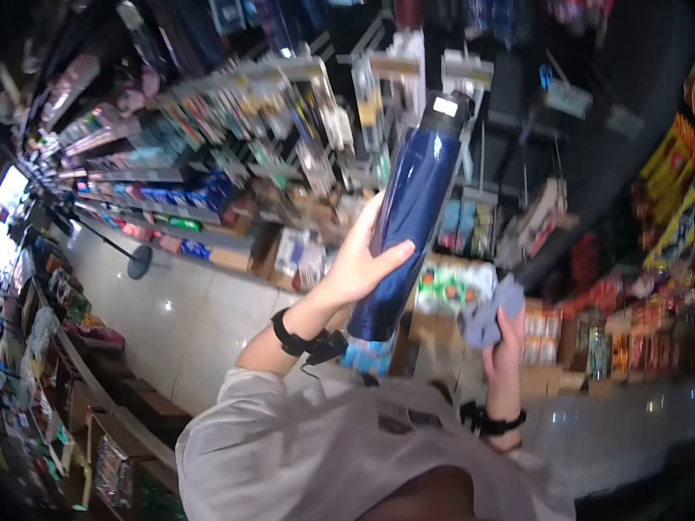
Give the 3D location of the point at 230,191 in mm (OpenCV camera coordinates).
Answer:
(-488, -283, 1040)

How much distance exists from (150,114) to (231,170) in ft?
1.307

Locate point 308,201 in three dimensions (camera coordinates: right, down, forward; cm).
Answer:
(-15.0, -22.6, 101.8)

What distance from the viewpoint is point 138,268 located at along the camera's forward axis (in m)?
1.958

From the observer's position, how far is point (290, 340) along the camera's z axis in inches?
13.69

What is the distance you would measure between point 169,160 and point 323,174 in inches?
21.32

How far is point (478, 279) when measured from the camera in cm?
38.6

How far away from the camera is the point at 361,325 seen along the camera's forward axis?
356 millimetres

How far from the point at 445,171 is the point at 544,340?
1.290 meters

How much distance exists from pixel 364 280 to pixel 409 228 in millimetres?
74

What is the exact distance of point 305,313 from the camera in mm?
327

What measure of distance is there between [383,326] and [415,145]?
0.734ft

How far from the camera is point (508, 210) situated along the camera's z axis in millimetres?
815

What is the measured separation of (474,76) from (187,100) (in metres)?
0.716

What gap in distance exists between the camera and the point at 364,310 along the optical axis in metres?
0.341

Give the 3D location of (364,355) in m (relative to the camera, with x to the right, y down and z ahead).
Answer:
(0.083, 0.489, 1.342)

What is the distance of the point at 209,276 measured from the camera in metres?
1.684

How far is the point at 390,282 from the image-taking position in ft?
1.011
